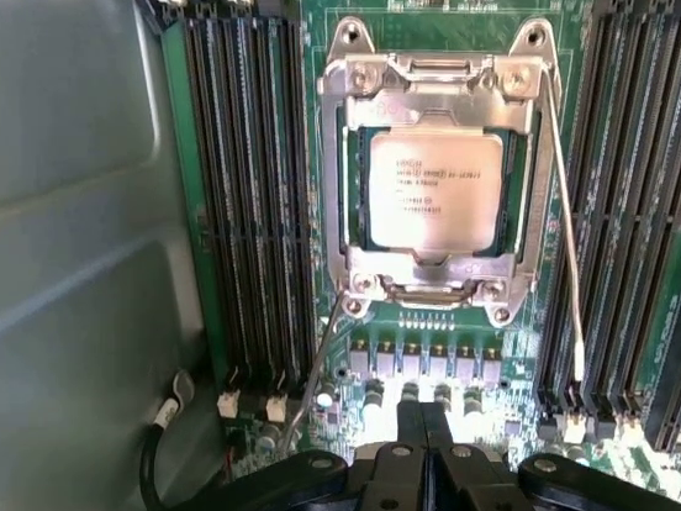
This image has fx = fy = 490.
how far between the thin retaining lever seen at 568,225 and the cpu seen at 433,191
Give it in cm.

4.6 cm

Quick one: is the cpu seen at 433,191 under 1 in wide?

No

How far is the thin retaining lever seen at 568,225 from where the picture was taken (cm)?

16.1 cm

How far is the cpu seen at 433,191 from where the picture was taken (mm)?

159 mm

